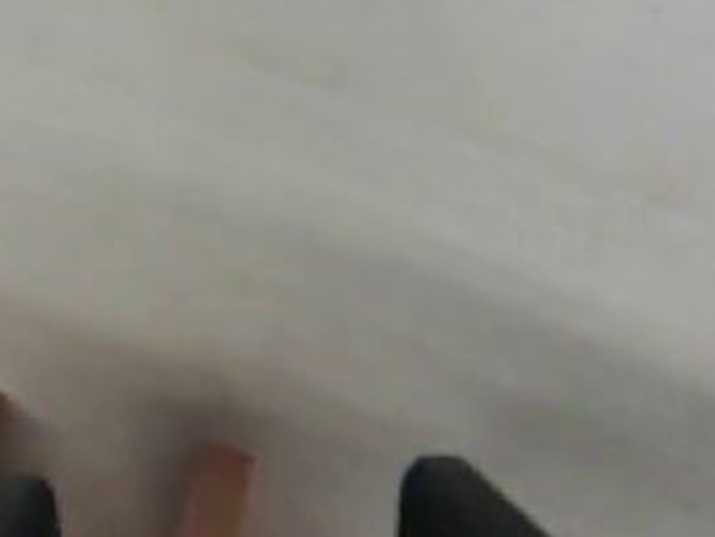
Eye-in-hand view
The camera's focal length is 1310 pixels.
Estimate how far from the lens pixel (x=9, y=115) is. 0.142m
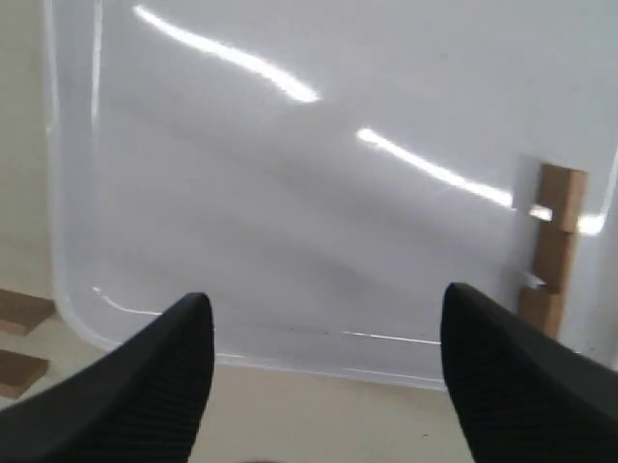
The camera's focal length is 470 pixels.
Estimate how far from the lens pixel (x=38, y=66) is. 0.203m
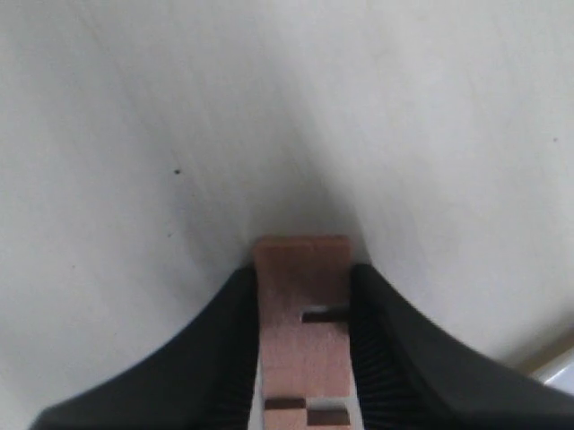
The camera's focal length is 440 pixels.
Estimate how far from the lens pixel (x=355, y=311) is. 0.105m
